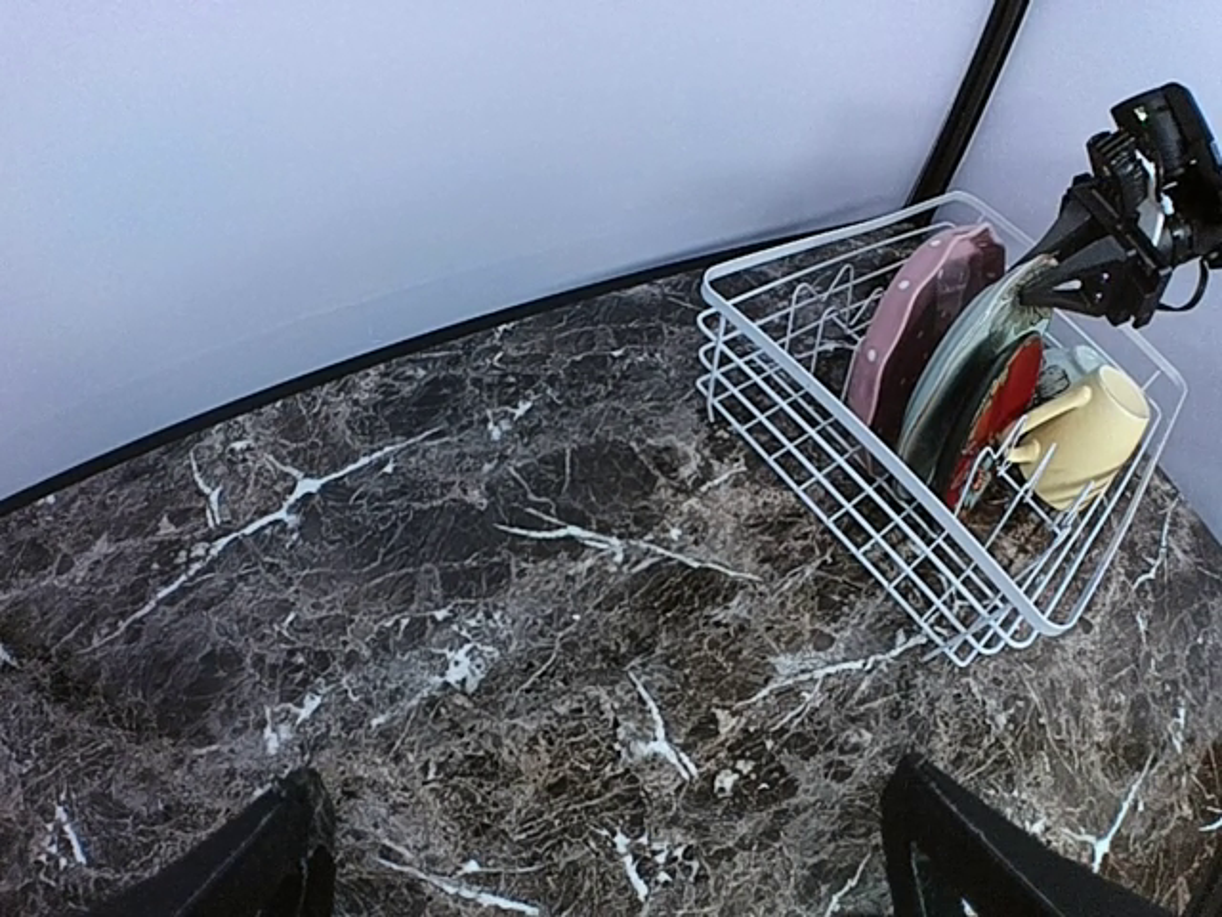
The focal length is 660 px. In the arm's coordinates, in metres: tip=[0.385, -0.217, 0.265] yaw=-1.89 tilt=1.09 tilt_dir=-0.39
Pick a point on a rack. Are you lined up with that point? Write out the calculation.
Rack: pixel (999, 574)
Spot straight below the gripper: (540, 873)
Offset right in the picture ~ 0.222 m
Offset up in the picture ~ 0.119 m
Picture right, in the arm's axes = (cos(yaw), sin(yaw)) = (cos(-1.89), sin(-1.89)) = (-0.314, -0.949)
Picture up, in the arm's axes = (-sin(yaw), cos(yaw)) = (0.949, -0.314)
Move = offset right * picture right + offset up * picture up = 0.222 * (-0.314, -0.949) + 0.119 * (0.949, -0.314) = (0.043, -0.248) m
New position = tip + move = (0.385, -0.217) + (0.043, -0.248) = (0.428, -0.465) m
Length of the move = sqrt(0.043**2 + (-0.248)**2) = 0.252 m
Lined up (within 0.02 m)? 0.252 >= 0.02, so no
